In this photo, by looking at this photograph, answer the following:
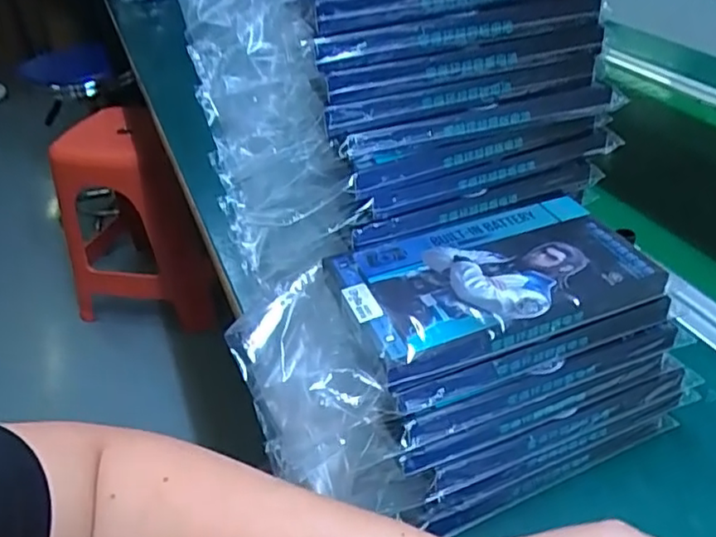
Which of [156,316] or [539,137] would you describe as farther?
[156,316]

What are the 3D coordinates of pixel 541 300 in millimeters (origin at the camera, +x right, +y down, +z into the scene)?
(93, 16, 311)

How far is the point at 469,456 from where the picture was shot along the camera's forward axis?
1.051 ft

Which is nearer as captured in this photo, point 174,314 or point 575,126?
point 575,126

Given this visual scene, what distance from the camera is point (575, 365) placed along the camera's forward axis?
0.326 meters

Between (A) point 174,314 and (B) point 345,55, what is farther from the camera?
(A) point 174,314

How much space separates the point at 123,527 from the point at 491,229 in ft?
0.803

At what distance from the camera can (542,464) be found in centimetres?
34.2

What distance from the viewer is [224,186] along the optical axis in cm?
40.5

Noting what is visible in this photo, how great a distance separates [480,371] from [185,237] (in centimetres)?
127.7

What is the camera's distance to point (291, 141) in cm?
34.1

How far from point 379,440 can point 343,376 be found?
3.5 centimetres

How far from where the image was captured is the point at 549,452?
13.43 inches

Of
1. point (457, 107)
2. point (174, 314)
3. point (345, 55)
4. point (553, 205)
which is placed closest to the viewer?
point (345, 55)

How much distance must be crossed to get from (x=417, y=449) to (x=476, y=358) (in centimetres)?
5.5

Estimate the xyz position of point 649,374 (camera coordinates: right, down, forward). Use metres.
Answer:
(0.166, 0.061, 0.345)

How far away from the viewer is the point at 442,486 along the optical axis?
0.320m

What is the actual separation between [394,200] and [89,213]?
188.8 centimetres

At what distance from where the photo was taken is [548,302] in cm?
31.1

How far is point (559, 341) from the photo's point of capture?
1.034 ft

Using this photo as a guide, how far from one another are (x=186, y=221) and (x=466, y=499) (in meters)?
1.231

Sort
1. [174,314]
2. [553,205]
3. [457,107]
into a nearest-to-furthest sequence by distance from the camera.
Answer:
[457,107], [553,205], [174,314]

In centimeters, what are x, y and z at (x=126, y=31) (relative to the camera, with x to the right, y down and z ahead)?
(-60.6, -62.1, 167.8)
